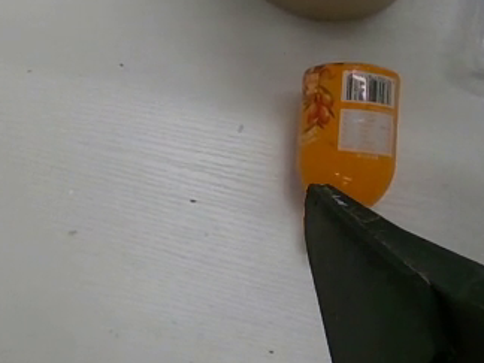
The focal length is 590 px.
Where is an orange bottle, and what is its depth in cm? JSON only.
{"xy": [351, 100], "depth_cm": 36.6}
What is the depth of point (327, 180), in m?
0.370
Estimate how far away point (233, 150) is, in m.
0.427
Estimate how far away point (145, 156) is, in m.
0.425
